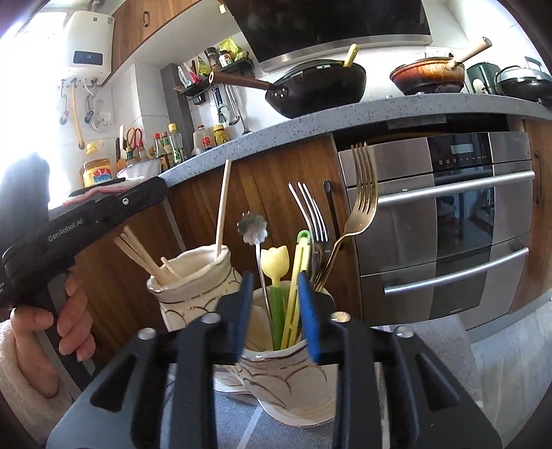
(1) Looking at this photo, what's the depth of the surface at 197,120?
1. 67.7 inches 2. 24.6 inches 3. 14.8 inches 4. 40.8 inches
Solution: 4. 40.8 inches
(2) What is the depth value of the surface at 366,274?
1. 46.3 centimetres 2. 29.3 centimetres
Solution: 1. 46.3 centimetres
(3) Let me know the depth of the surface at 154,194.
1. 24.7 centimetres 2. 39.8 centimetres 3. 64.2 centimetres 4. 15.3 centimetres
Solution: 4. 15.3 centimetres
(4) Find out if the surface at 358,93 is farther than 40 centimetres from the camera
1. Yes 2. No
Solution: 1. Yes
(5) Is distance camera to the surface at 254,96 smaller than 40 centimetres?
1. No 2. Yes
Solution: 1. No
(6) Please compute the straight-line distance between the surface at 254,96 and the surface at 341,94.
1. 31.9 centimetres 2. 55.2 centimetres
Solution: 2. 55.2 centimetres
